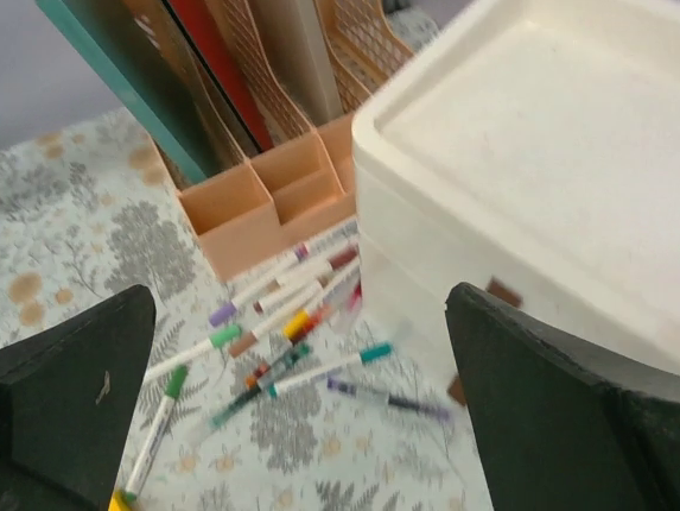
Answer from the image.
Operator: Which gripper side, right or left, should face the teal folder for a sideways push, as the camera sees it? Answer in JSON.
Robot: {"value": "left"}
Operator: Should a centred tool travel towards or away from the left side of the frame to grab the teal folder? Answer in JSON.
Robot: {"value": "towards"}
